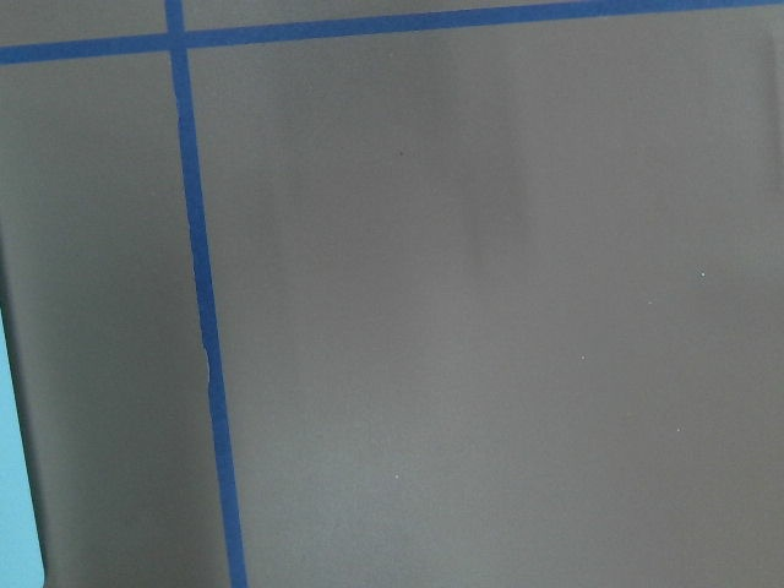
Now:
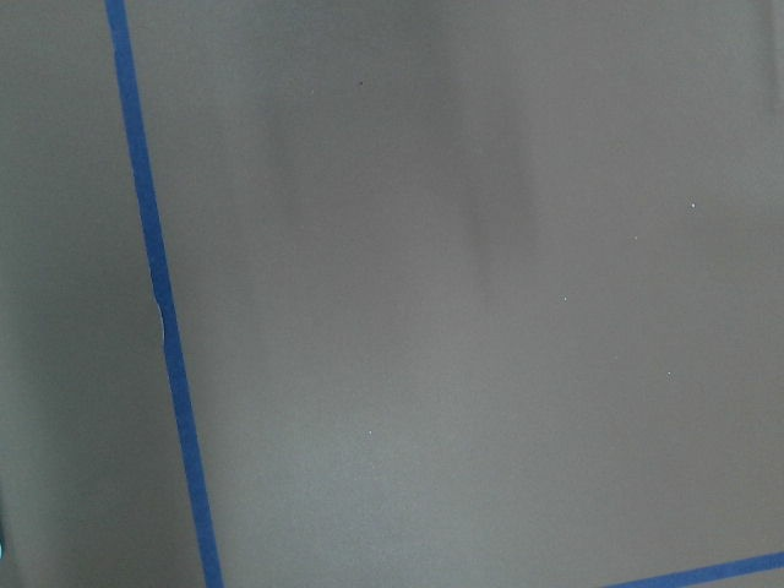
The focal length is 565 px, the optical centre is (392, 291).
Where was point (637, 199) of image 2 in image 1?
[653, 266]
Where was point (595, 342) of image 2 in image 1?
[611, 399]
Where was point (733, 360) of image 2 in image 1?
[740, 420]
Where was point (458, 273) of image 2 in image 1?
[485, 330]
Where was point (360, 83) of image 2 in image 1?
[401, 153]
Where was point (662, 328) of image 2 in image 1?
[674, 388]
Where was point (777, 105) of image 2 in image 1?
[783, 184]
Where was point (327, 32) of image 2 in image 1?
[373, 106]
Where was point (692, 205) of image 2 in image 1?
[704, 273]
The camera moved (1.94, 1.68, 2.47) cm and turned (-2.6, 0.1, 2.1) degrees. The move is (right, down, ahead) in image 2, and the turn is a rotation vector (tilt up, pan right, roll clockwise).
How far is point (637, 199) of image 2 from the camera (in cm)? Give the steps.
Same point in image 1: (653, 266)
Lens distortion: small
Without the rotation = (653, 266) rotated by (2.6, -0.1, -2.1) degrees = (651, 231)
Parallax in y = 231 − 199 = 32 px
Pixels from centre = 231 − 291 = -60 px
Depth = (focal length × move down − pixels from centre × move ahead) ÷ parallax = (565 × 1.68 − (-60) × 2.47) ÷ 32 = (949.2 − (-148.2)) ÷ 32 = 1097.4 ÷ 32 = 34.3 cm
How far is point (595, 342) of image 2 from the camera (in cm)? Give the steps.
Same point in image 1: (611, 399)
Lens distortion: small
Without the rotation = (611, 399) rotated by (2.6, -0.1, -2.1) degrees = (612, 365)
Parallax in y = 365 − 342 = 23 px
Pixels from centre = 365 − 291 = 74 px
Depth = (focal length × move down − pixels from centre × move ahead) ÷ parallax = (565 × 1.68 − 74 × 2.47) ÷ 23 = (949.2 − 182.78) ÷ 23 = 766.42 ÷ 23 = 33.3 cm
